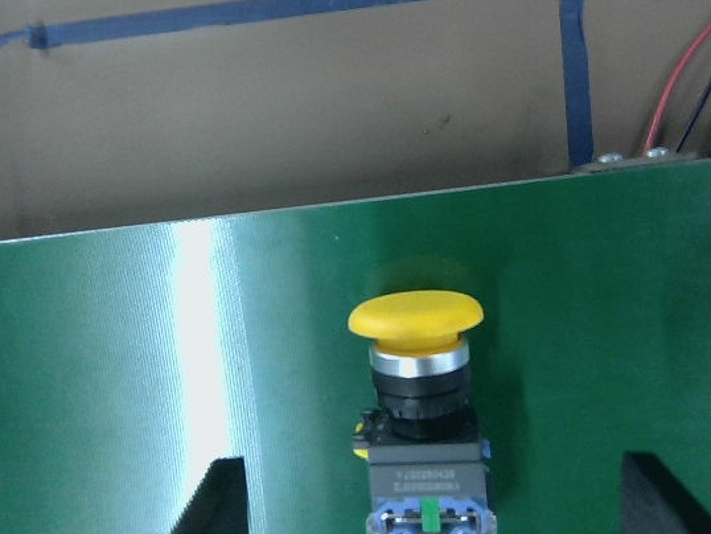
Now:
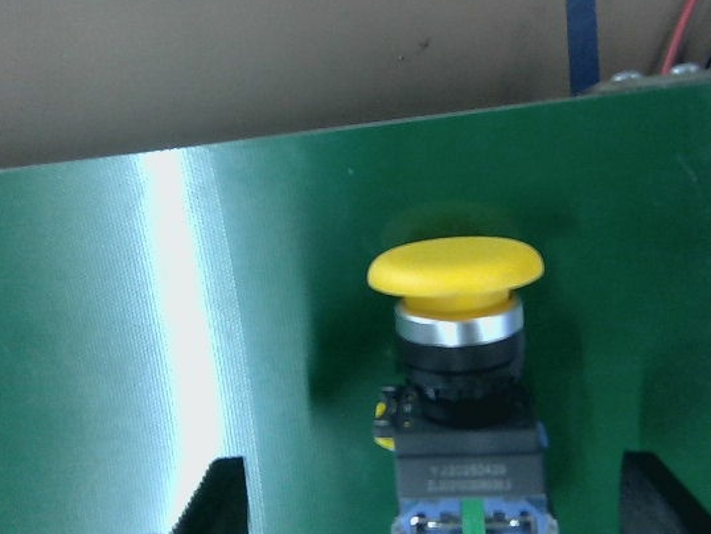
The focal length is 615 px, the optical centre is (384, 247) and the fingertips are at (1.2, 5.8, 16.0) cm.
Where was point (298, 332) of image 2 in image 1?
[294, 365]
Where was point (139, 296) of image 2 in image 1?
[167, 336]
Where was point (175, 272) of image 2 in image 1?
[199, 317]
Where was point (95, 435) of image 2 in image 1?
[126, 449]
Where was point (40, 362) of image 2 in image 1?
[84, 388]
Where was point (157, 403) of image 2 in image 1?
[179, 423]
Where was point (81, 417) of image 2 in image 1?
[116, 433]
